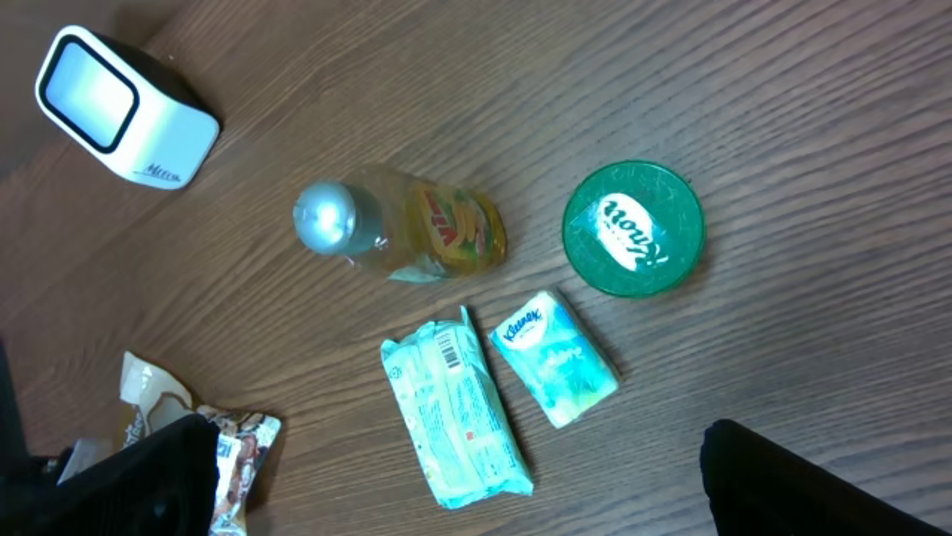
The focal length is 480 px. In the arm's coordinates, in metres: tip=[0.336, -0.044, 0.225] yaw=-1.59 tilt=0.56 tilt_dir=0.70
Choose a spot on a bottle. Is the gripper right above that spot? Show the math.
Bottle: at (418, 231)
Where the gripper would land: (613, 316)
Offset right in the image ≈ -0.078 m
Offset up in the image ≈ 0.050 m
Image right, in the arm's axes = (cos(yaw), sin(yaw)) = (cos(-1.59), sin(-1.59)) = (-0.019, -1.000)
Image up, in the arm's axes = (-sin(yaw), cos(yaw)) = (1.000, -0.019)
Move = offset right · image right + offset up · image up = -0.078 · (-0.019, -1.000) + 0.050 · (1.000, -0.019) = (0.051, 0.077) m
Goal = tip + move = (0.336, -0.044) + (0.051, 0.077) = (0.387, 0.033) m
Length of the move = √(0.051² + 0.077²) = 0.092 m
Lined up (within 0.02 m)? 0.092 ≥ 0.02, so no
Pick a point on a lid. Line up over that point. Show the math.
Lid: at (632, 221)
Where the gripper would land: (613, 316)
Offset right in the image ≈ 0.019 m
Offset up in the image ≈ 0.054 m
Image right, in the arm's axes = (cos(yaw), sin(yaw)) = (cos(-1.59), sin(-1.59)) = (-0.019, -1.000)
Image up, in the arm's axes = (-sin(yaw), cos(yaw)) = (1.000, -0.019)
Move = offset right · image right + offset up · image up = 0.019 · (-0.019, -1.000) + 0.054 · (1.000, -0.019) = (0.054, -0.020) m
Goal = tip + move = (0.336, -0.044) + (0.054, -0.020) = (0.390, -0.064) m
Length of the move = √(0.054² + (-0.020)²) = 0.058 m
Lined up already (within 0.02 m)? 0.058 ≥ 0.02, so no
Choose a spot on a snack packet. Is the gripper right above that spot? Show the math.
Snack packet: at (435, 364)
Where the gripper would land: (613, 316)
Offset right in the image ≈ -0.116 m
Offset up in the image ≈ -0.036 m
Image right, in the arm's axes = (cos(yaw), sin(yaw)) = (cos(-1.59), sin(-1.59)) = (-0.019, -1.000)
Image up, in the arm's axes = (-sin(yaw), cos(yaw)) = (1.000, -0.019)
Move = offset right · image right + offset up · image up = -0.116 · (-0.019, -1.000) + (-0.036) · (1.000, -0.019) = (-0.034, 0.117) m
Goal = tip + move = (0.336, -0.044) + (-0.034, 0.117) = (0.302, 0.073) m
Length of the move = √((-0.034)² + 0.117²) = 0.122 m
Lined up (within 0.02 m)? 0.122 ≥ 0.02, so no
